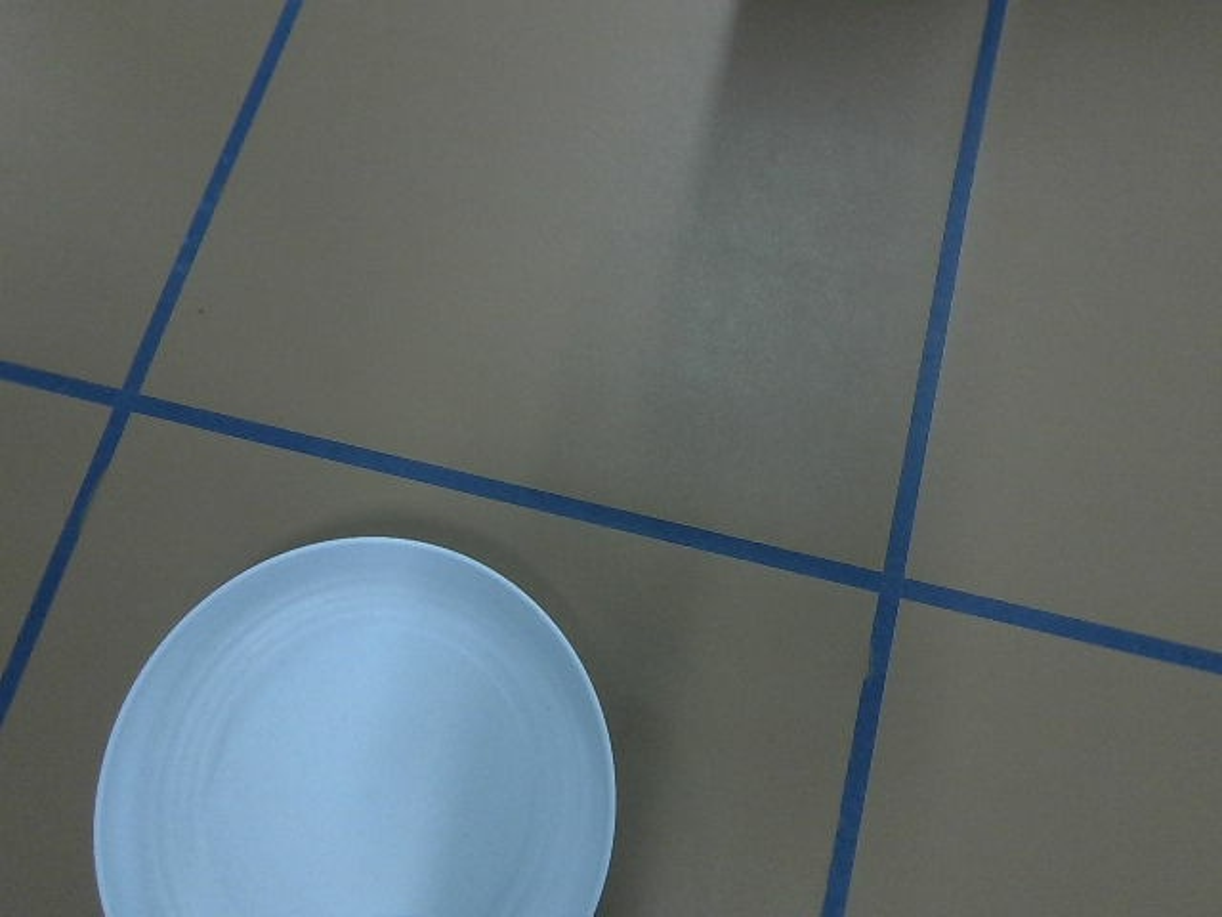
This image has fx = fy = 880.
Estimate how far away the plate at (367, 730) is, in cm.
40.3
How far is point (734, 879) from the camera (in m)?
0.399
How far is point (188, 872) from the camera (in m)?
0.395
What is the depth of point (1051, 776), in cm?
40.5
